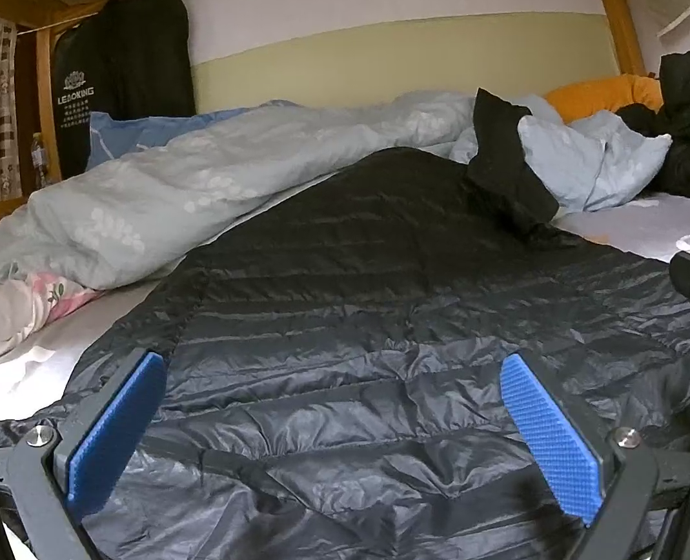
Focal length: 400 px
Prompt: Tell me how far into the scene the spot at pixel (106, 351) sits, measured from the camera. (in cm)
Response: 29.3 cm

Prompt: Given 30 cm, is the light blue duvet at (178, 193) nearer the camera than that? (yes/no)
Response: no

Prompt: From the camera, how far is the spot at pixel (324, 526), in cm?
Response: 14.7 cm

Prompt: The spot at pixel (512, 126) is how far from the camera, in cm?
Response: 69.5 cm

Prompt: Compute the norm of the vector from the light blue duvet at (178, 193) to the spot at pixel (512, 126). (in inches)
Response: 25.7 in

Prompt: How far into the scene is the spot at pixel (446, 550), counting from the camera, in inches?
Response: 5.0 in

